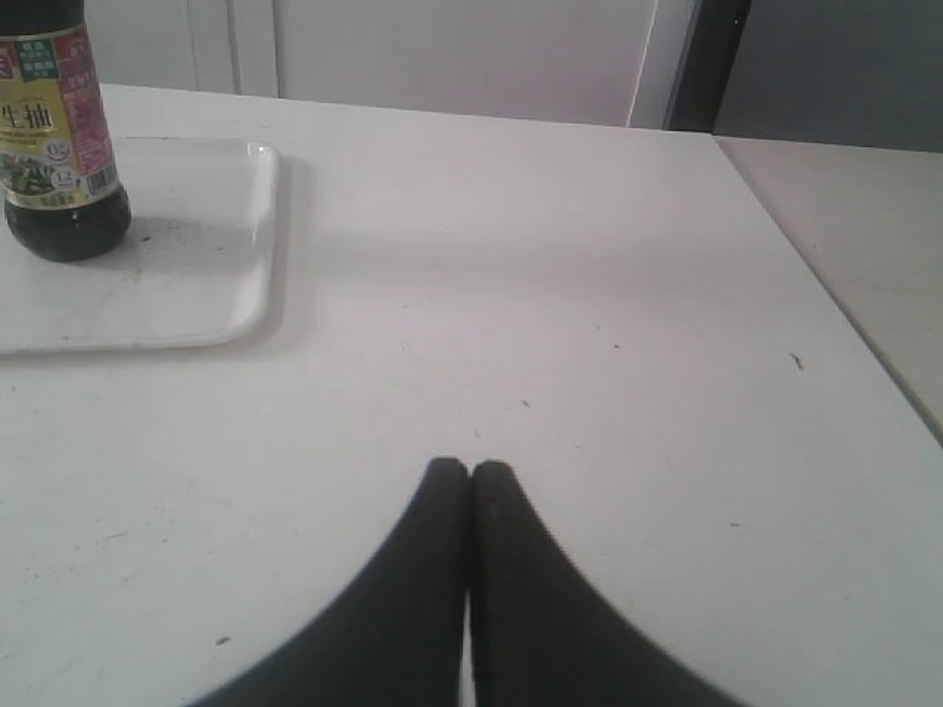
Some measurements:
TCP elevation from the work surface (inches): 6.4
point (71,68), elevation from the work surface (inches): 4.6
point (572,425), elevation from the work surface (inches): 0.0
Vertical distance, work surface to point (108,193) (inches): 1.6
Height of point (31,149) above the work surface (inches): 3.0
